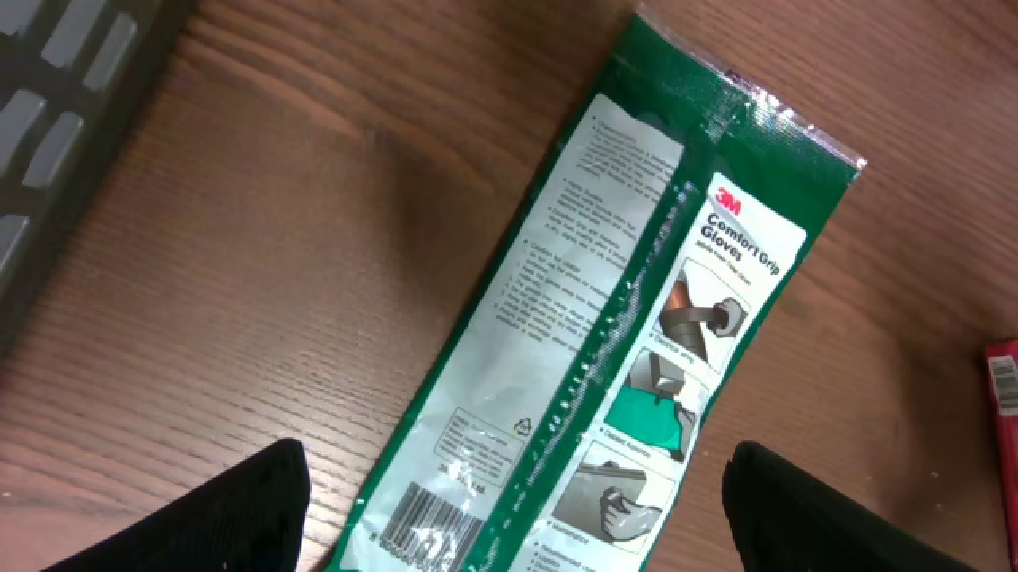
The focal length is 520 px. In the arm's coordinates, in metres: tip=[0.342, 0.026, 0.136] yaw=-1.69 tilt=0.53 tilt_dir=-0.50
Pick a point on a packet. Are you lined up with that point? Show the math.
Packet: pixel (525, 482)
Going straight down, the gripper lands at: (445, 372)
Offset right in the image ≈ 0.035 m
Offset up in the image ≈ -0.048 m
Image right, in the arm's axes = (cos(yaw), sin(yaw)) = (cos(-1.69), sin(-1.69)) = (-0.119, -0.993)
Image up, in the arm's axes = (-sin(yaw), cos(yaw)) = (0.993, -0.119)
Move = offset right × image right + offset up × image up = 0.035 × (-0.119, -0.993) + (-0.048) × (0.993, -0.119) = (-0.052, -0.029) m
Goal = tip + move = (0.342, 0.026) + (-0.052, -0.029) = (0.290, -0.003) m
Length of the move = √((-0.052)² + (-0.029)²) = 0.060 m
Lined up (within 0.02 m)? 0.060 ≥ 0.02, so no
